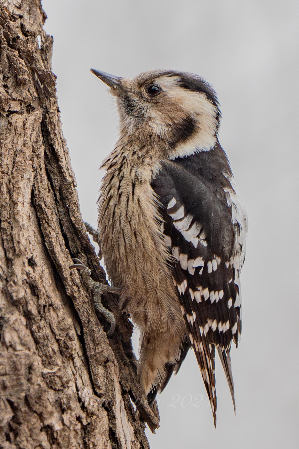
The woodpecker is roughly 0.050m across.
